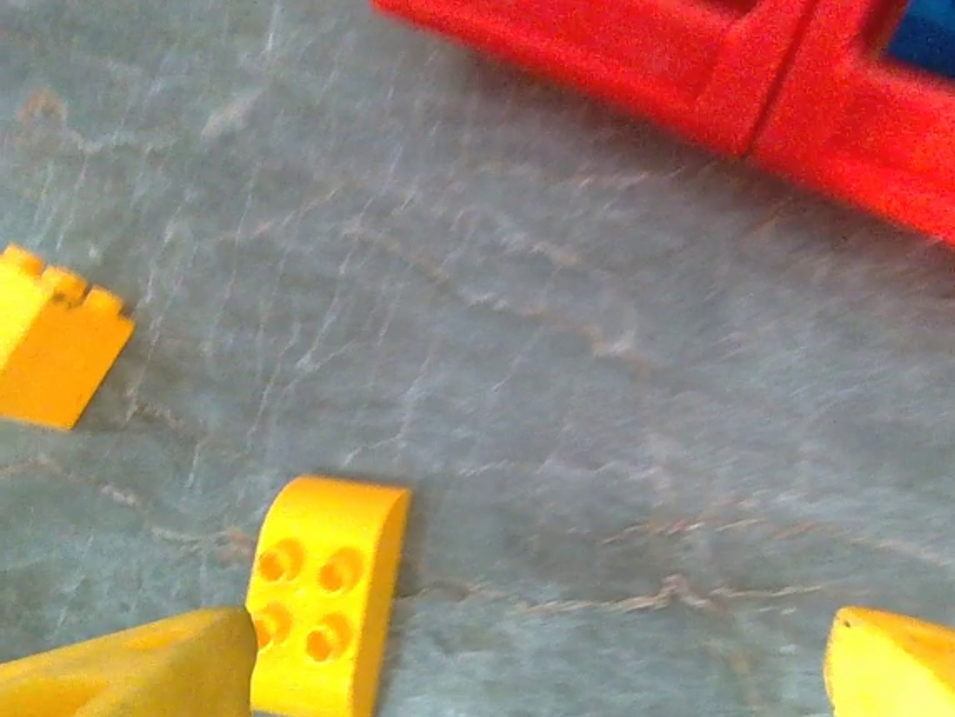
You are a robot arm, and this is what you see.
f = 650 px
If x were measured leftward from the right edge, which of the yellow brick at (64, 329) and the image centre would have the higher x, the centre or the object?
The object
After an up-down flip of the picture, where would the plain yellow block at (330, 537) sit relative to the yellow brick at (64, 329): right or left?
Right
